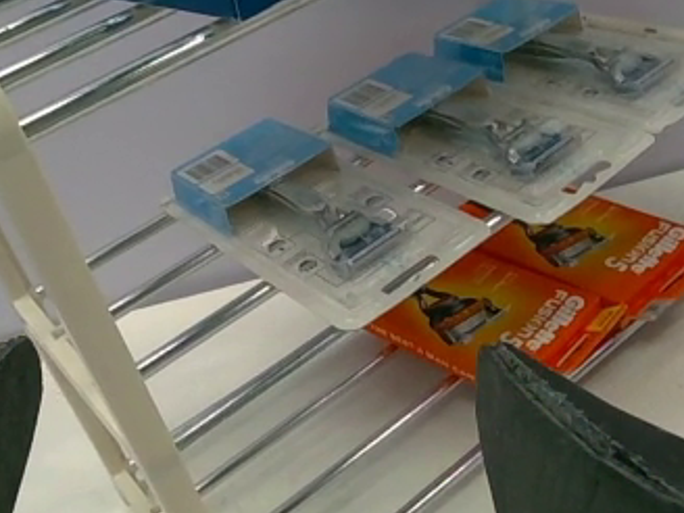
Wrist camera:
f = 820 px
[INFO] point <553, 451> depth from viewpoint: 0.11 m
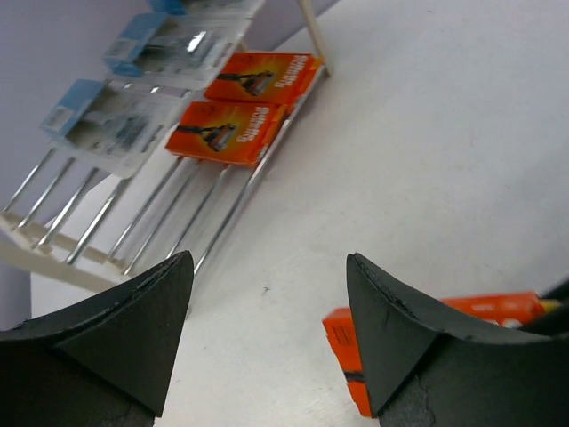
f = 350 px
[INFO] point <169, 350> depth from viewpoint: 0.12 m
